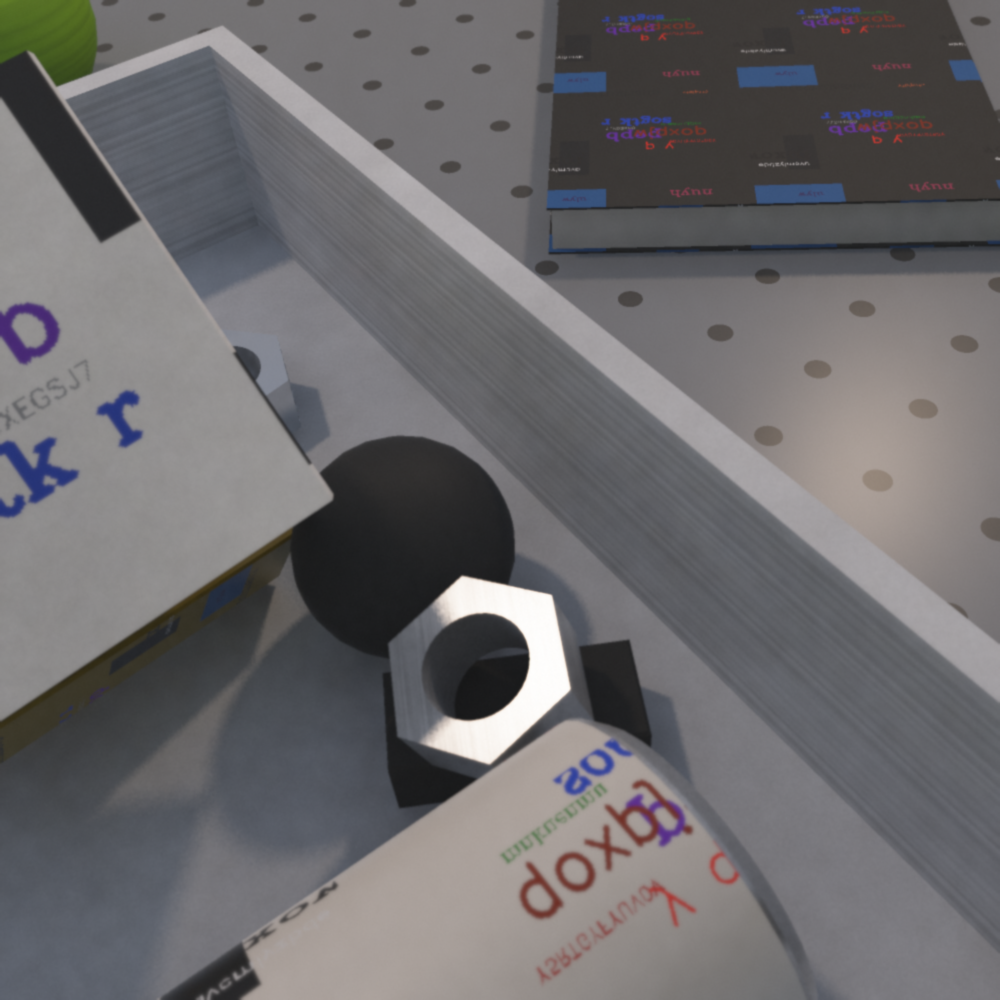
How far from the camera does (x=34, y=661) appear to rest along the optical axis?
19.7 cm

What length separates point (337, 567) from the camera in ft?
0.852

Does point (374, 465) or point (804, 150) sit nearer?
point (374, 465)

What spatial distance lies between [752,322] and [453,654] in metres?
0.183

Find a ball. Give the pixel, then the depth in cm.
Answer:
[398, 537], 25.6 cm

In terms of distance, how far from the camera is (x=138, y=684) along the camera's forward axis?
0.296m

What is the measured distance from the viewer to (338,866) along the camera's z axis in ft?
0.853

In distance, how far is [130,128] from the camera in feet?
1.237

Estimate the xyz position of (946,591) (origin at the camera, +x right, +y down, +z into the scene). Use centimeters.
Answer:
(12.1, 2.5, 30.2)

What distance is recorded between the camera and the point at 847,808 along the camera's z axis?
0.261 metres

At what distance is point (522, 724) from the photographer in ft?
0.752

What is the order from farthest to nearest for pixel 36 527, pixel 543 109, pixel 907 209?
1. pixel 543 109
2. pixel 907 209
3. pixel 36 527

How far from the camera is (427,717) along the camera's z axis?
0.237m

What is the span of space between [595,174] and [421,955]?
1.000 ft

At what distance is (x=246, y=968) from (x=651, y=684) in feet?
0.443

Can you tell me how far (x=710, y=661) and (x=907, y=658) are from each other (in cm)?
7.7

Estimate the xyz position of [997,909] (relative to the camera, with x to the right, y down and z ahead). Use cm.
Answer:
(10.2, 8.4, 22.9)

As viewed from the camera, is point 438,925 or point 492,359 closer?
point 438,925
